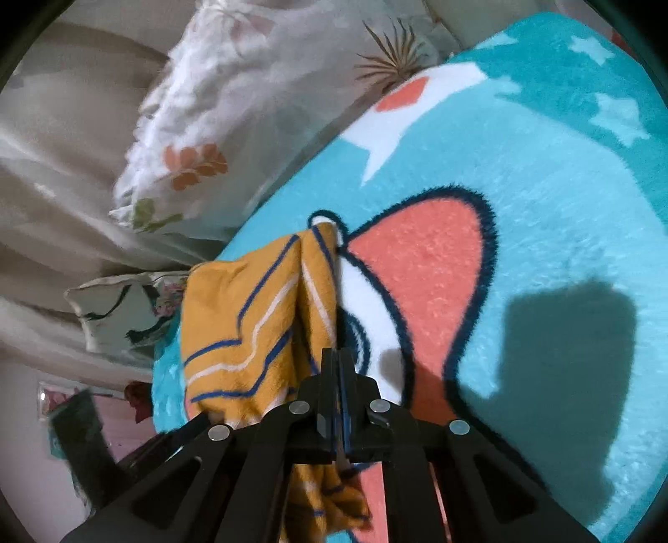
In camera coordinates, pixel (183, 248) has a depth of 424mm.
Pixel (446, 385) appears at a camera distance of 121mm.
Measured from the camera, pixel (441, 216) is 144mm away.
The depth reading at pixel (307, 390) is 88mm.
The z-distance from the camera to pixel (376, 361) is 156mm.
